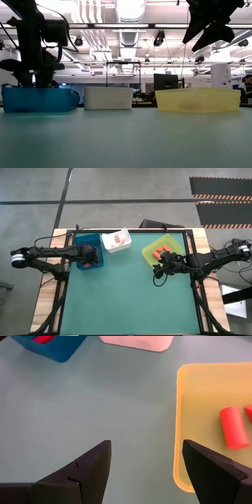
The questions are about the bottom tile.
lateral correction for the cylinder seen at (234, 427) (meters) ... 0.139 right
the cylinder seen at (234, 427) offset from the fingertips along pointing direction (meters) ... 0.135
